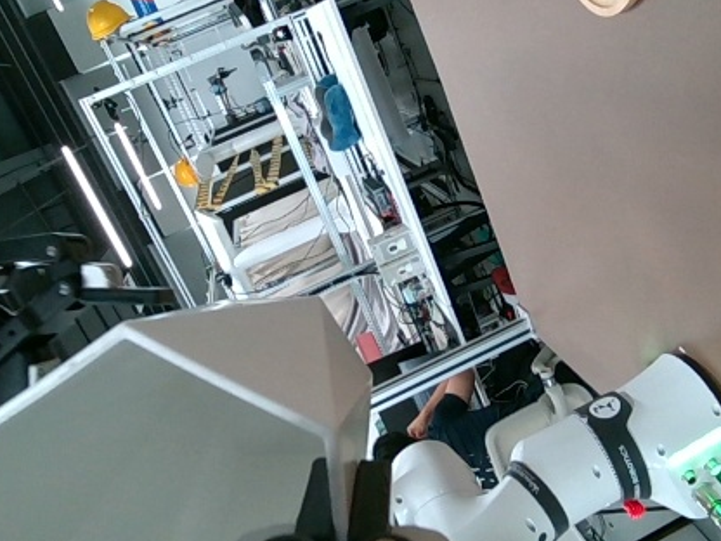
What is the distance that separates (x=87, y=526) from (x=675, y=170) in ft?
2.084

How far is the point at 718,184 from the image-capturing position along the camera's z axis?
1.954 ft

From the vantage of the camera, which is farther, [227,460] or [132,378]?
[227,460]

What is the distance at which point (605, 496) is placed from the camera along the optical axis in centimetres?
78.6

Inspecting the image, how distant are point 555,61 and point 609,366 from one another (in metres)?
0.538

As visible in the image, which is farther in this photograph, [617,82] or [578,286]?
[578,286]

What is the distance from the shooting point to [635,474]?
0.777 meters

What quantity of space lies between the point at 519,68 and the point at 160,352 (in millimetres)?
863

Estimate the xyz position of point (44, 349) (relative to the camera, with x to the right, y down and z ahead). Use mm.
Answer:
(-149, 37, 325)

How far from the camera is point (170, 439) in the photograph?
0.191 m

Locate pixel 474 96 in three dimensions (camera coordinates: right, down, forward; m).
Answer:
(0.202, -0.309, 1.173)

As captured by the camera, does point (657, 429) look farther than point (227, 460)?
Yes

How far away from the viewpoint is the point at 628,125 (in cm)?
70.3

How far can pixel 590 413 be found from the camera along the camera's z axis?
2.695ft

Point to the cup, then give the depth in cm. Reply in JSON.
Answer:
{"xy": [148, 474], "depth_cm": 18.8}

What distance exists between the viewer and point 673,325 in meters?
0.807

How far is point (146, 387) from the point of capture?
17.9 centimetres

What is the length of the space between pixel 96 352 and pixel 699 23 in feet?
1.776
